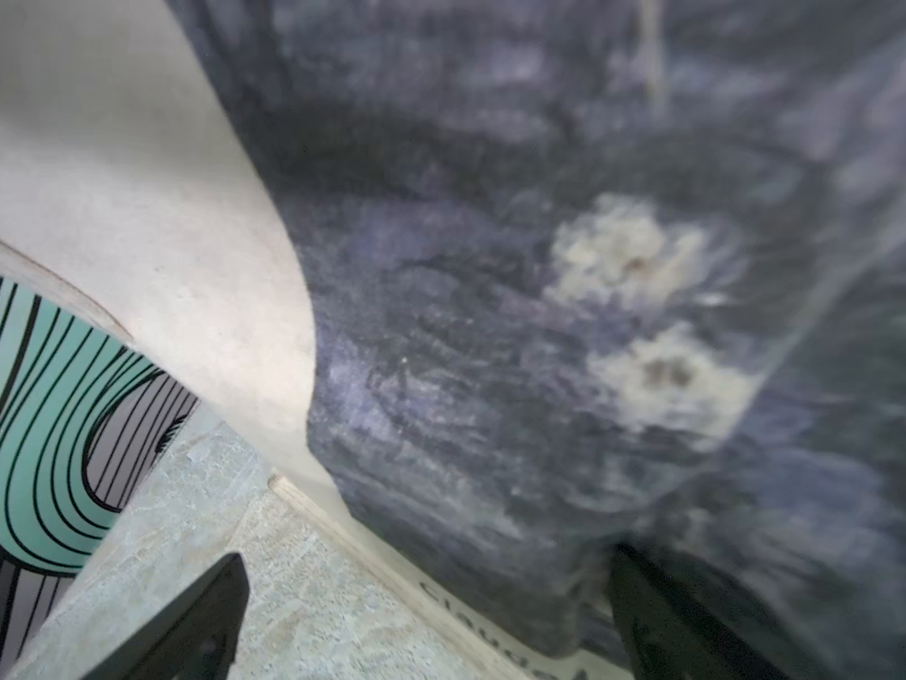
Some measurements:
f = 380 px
Is the bag at 482,295 positioned less than 5.1 in from the arm's fingertips?
=> yep
